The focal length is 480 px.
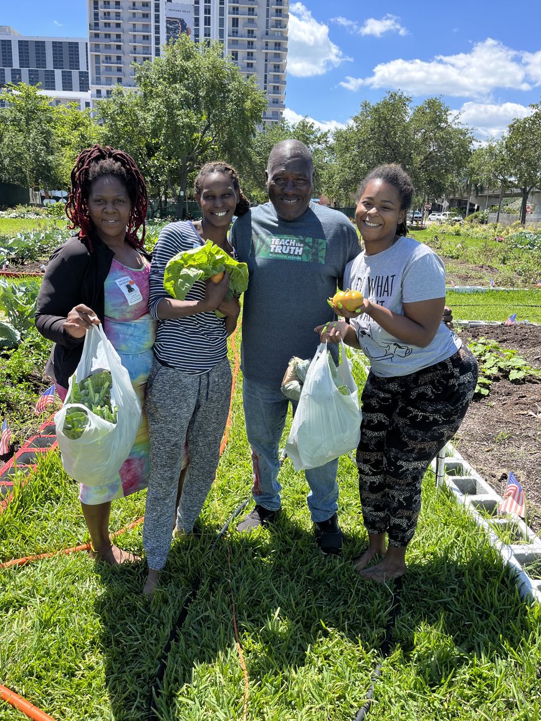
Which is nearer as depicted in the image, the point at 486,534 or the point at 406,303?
the point at 406,303

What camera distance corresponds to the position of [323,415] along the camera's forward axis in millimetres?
2241

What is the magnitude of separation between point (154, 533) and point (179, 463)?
37 centimetres

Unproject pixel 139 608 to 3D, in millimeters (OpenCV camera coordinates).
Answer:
(-633, 1196, 2318)

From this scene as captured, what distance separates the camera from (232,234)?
2598 mm

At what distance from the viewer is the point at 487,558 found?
8.45ft

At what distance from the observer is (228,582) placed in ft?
8.26

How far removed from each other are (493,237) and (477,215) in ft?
56.7

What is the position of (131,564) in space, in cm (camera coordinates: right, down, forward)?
(-75, 110, 259)

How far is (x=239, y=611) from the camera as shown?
2.35 metres

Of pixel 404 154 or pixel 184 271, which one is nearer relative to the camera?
pixel 184 271

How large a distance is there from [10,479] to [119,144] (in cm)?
3000

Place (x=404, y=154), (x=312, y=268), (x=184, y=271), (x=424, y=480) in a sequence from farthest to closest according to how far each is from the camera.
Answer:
(x=404, y=154)
(x=424, y=480)
(x=312, y=268)
(x=184, y=271)

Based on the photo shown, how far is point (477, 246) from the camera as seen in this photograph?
62.0 ft

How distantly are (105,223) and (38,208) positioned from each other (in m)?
36.9

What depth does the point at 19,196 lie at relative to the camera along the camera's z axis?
1499 inches

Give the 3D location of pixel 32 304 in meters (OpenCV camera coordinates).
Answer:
(-2.67, -0.63, 5.35)

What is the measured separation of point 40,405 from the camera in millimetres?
3798

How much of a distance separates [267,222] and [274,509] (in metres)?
1.72

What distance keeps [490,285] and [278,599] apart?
10.5 metres

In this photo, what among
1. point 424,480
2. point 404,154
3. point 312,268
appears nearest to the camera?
point 312,268

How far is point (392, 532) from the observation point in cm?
248

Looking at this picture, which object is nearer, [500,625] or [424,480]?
[500,625]
